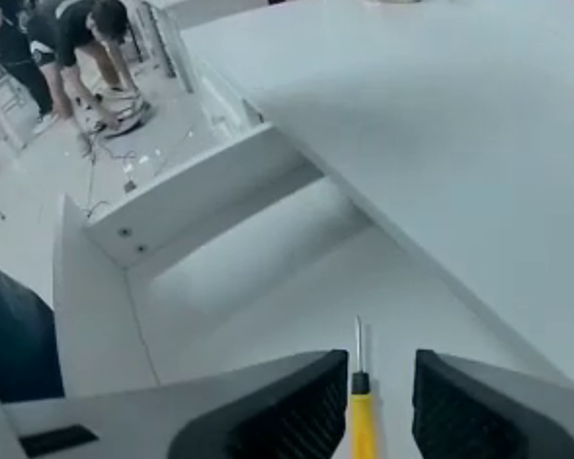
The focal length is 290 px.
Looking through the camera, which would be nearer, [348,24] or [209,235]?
[209,235]

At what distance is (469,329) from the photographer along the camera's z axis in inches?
9.20

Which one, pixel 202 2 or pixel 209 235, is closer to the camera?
pixel 209 235

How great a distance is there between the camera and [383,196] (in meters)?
0.184

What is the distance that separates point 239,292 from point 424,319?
196 mm

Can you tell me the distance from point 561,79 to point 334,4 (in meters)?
0.509

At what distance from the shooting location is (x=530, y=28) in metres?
0.362

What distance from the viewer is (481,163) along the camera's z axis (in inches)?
7.14

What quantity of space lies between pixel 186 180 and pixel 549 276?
1.195ft

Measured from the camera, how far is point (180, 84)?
241.5 cm

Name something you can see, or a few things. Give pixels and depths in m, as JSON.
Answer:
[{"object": "open drawer", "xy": [254, 284], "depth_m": 0.330}, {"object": "screwdriver", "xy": [366, 448], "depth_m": 0.206}]

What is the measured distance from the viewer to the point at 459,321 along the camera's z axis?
0.242 metres

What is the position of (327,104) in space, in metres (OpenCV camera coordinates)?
(0.034, -0.121, 0.270)

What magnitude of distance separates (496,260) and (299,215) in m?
0.260

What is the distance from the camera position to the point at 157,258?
15.20 inches

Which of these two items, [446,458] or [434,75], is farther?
[434,75]

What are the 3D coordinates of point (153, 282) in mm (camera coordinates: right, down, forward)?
(-163, 63, 367)

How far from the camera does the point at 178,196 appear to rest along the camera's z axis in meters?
0.364
